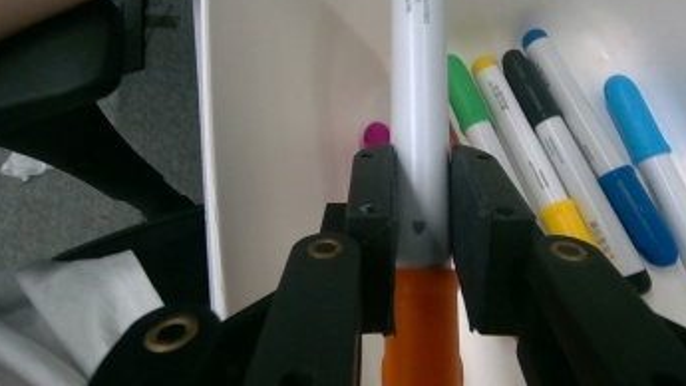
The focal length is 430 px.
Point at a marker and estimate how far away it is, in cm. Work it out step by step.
Location: (643, 221)
Edge pixels: (532, 30), (667, 264)
Apparent span = sqrt((667 - 532)^2 + (264 - 30)^2) = 270 px
Physical span ≈ 13.3 cm
Distance from the camera = focal length * physical span / apparent span = 430 * 13.3 / 270 = 21.2 cm
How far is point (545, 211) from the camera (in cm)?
20.4
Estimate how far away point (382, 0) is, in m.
0.209
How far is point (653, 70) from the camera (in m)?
0.219
